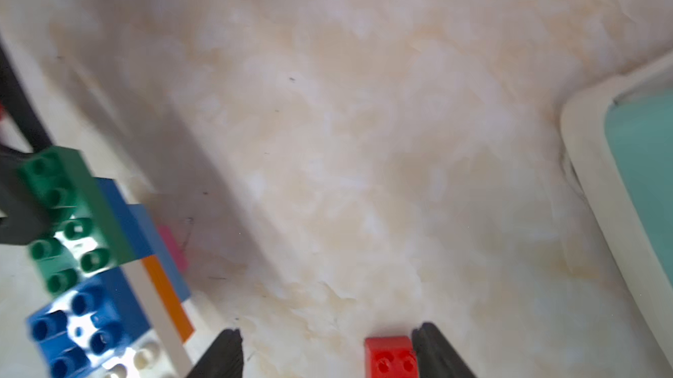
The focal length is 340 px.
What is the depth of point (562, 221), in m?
0.27
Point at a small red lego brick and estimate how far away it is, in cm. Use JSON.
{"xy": [389, 352], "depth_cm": 22.4}
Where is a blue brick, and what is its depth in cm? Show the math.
Position in the image: (95, 319)
Endpoints: (66, 292), (108, 358)
Span in the image = √((108 − 66)² + (358 − 292)²) = 78 px
Actual span ≈ 3.1 cm
Distance from the camera = focal length × actual span / span in the image = 340 × 3.1 / 78 = 13.5 cm
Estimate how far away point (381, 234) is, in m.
0.25
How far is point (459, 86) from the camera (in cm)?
27.6
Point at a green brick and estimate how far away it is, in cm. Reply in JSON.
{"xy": [85, 245], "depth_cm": 15.9}
